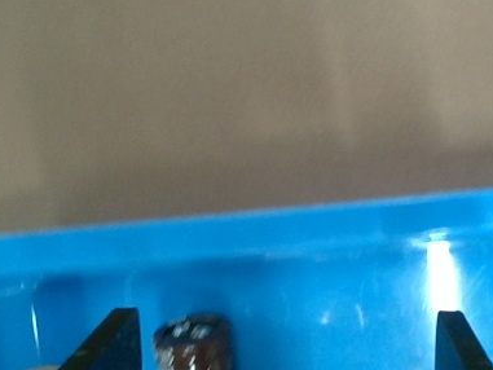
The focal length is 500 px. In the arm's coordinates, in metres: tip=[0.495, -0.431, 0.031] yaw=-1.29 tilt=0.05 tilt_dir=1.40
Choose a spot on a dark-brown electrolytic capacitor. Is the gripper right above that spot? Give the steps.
Dark-brown electrolytic capacitor: pixel (193, 346)
Spot straight below the gripper: (298, 295)
Offset right in the picture ≈ -0.036 m
Offset up in the picture ≈ -0.009 m
Picture right, in the arm's axes = (cos(yaw), sin(yaw)) = (cos(-1.29), sin(-1.29)) = (0.277, -0.961)
Picture up, in the arm's axes = (-sin(yaw), cos(yaw)) = (0.961, 0.277)
Move = offset right × picture right + offset up × picture up = -0.036 × (0.277, -0.961) + (-0.009) × (0.961, 0.277) = (-0.019, 0.032) m
Goal = tip + move = (0.495, -0.431) + (-0.019, 0.032) = (0.476, -0.399) m
Length of the move = √((-0.019)² + 0.032²) = 0.037 m
Lined up (within 0.02 m)? 0.037 ≥ 0.02, so no
